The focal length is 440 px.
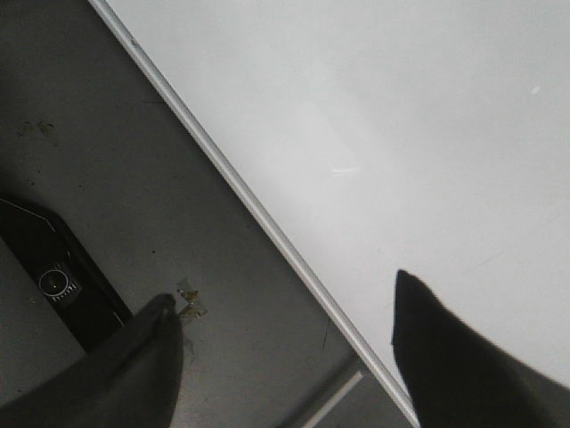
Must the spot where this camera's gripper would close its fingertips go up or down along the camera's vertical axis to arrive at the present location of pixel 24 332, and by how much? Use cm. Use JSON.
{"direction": "down", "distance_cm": 16.6}

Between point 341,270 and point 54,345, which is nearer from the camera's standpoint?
point 341,270

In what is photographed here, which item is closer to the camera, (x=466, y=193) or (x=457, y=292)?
(x=466, y=193)

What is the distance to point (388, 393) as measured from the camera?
1.444 feet

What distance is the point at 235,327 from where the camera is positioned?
1.063m

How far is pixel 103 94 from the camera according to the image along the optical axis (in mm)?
1087

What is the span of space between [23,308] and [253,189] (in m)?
0.526

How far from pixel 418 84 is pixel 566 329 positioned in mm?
208

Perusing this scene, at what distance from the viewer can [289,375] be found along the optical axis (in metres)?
1.073

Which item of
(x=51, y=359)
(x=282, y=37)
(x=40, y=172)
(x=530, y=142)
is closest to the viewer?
(x=530, y=142)

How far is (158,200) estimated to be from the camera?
107.5 centimetres

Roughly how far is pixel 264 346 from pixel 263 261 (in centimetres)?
20.4

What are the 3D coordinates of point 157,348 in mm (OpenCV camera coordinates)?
(-26, 30, 93)

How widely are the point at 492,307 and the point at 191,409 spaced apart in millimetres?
853

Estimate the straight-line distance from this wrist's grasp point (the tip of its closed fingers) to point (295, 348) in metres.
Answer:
1.022

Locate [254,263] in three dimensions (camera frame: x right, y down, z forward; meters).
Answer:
(-0.070, 0.150, 1.097)

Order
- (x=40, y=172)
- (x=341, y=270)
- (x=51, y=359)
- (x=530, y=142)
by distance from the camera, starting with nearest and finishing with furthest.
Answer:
(x=530, y=142), (x=341, y=270), (x=51, y=359), (x=40, y=172)

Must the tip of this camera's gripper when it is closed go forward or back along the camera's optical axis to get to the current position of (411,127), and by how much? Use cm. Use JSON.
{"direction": "forward", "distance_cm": 21.0}

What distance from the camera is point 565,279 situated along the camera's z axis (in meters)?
0.310

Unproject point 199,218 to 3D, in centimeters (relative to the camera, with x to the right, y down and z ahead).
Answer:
(-20.5, 3.5, 108.9)

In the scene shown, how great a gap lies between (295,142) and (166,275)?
2.487 ft

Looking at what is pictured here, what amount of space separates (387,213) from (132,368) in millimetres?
306

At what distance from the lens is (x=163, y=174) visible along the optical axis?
108.8cm

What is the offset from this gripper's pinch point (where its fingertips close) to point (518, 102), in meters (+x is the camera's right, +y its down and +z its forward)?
(0.148, -0.096, 0.167)

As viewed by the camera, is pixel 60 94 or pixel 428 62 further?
pixel 60 94

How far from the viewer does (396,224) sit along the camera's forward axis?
0.363 m

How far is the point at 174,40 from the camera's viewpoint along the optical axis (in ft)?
1.343
